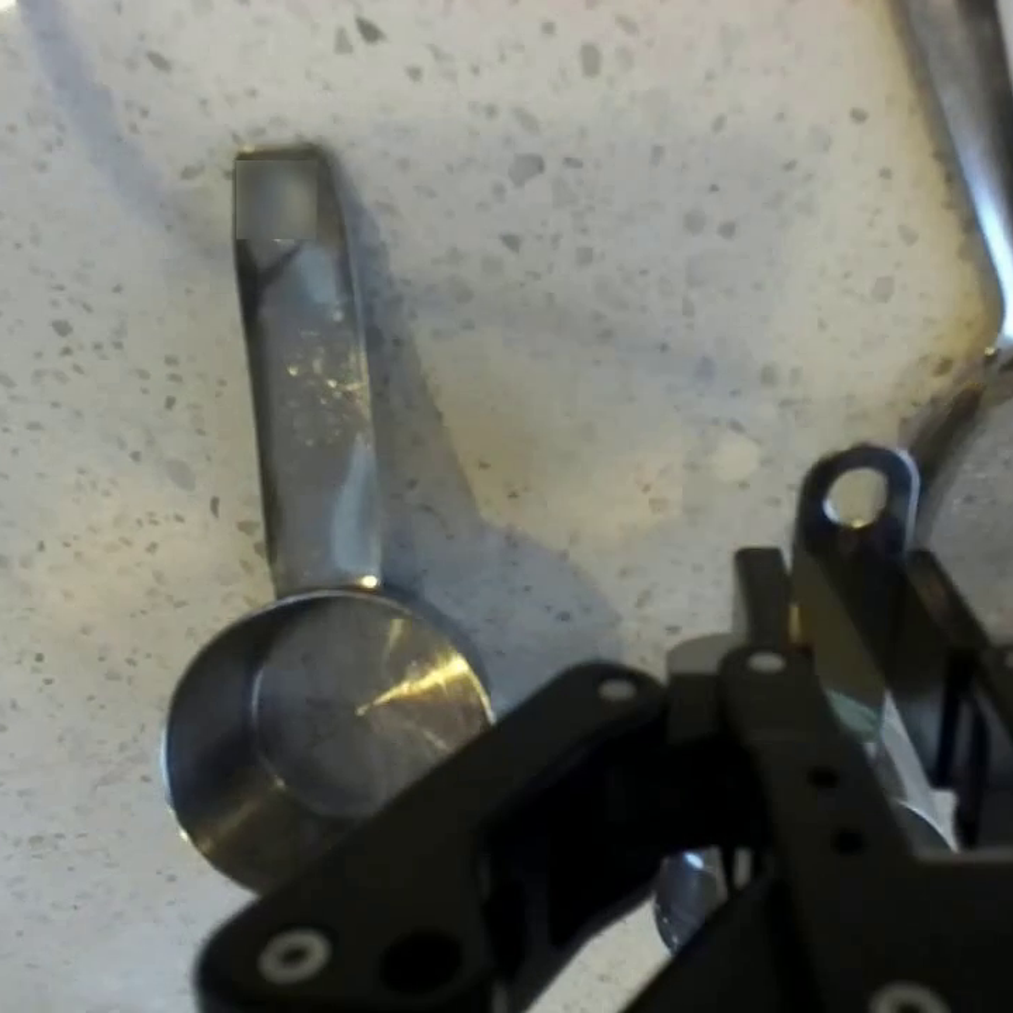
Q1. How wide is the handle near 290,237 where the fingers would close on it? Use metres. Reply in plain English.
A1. In reality, the handle near 290,237 is 0.018m wide.

